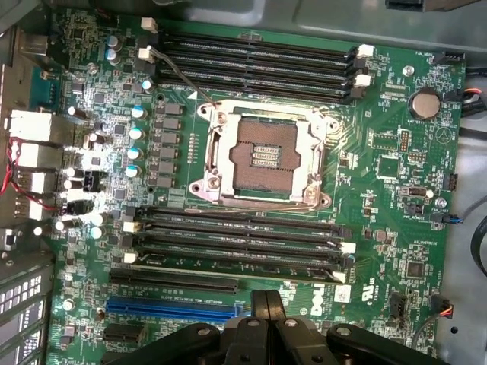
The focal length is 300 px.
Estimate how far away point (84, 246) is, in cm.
21.5
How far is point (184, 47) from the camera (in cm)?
21.1
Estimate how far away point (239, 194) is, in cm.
21.6
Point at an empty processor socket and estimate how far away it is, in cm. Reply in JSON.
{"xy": [262, 156], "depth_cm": 21.7}
